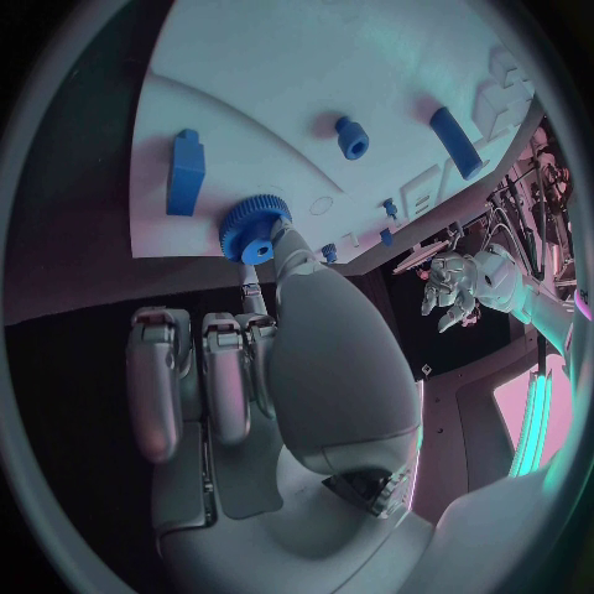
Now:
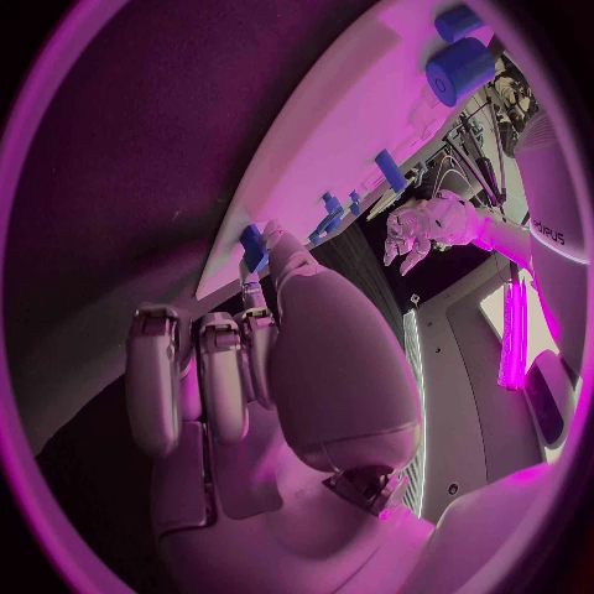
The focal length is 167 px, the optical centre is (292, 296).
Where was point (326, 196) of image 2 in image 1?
[343, 121]
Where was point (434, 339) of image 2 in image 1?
[439, 418]
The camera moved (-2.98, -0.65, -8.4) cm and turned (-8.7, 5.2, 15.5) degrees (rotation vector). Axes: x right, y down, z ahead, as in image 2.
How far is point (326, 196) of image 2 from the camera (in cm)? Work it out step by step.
In image 1: (343, 121)
Lens distortion: too large to triangulate
Estimated depth ≈ 13.3 cm
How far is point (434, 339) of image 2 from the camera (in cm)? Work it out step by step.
In image 1: (439, 418)
Lens distortion: too large to triangulate
Estimated depth ≈ 167.0 cm
